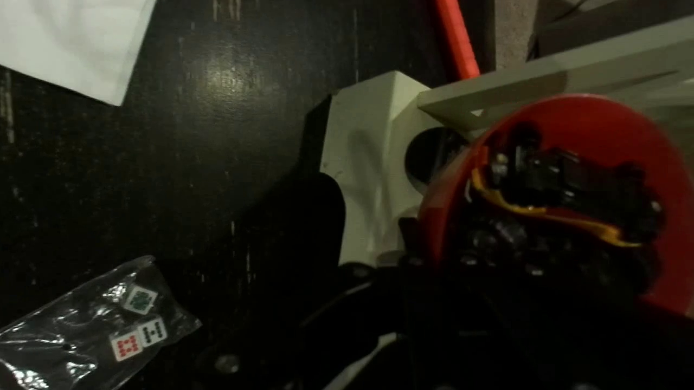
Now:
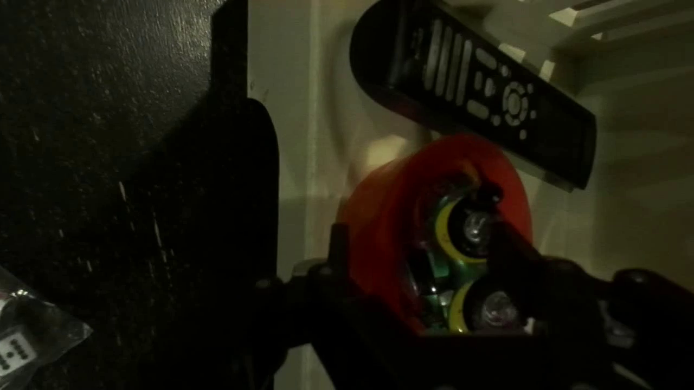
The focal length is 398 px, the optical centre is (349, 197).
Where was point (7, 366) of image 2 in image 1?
[149, 340]
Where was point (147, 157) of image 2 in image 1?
[251, 206]
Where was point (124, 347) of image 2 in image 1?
[213, 343]
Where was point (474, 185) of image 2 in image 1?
moved
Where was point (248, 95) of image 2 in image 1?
[320, 170]
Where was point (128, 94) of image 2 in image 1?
[248, 162]
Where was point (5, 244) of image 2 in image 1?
[158, 255]
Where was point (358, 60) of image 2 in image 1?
[411, 163]
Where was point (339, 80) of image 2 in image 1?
[397, 174]
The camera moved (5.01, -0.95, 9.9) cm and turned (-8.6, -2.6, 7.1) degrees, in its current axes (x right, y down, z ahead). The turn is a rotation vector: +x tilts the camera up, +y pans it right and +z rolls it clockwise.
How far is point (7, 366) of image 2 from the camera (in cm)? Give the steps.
In image 1: (149, 340)
Lens distortion: small
Without the rotation = (149, 340) rotated by (8.6, 2.6, -7.1) degrees = (194, 294)
Parallax in x = 194 - 7 = 187 px
Pixels from centre = 194 - 349 = -155 px
Depth = (focal length * move right - pixels from centre * move ahead) / parallax = (398 * 5.01 - (-155) * 9.9) / 187 = (1993.98 - (-1534.5)) / 187 = 3528.48 / 187 = 18.9 cm
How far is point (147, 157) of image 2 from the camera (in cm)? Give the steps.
In image 1: (251, 206)
Lens distortion: small
Without the rotation = (251, 206) rotated by (8.6, 2.6, -7.1) degrees = (268, 157)
Parallax in x = 268 - 147 = 121 px
Pixels from centre = 268 - 349 = -81 px
Depth = (focal length * move right - pixels from centre * move ahead) / parallax = (398 * 5.01 - (-81) * 9.9) / 121 = (1993.98 - (-801.9)) / 121 = 2795.88 / 121 = 23.1 cm
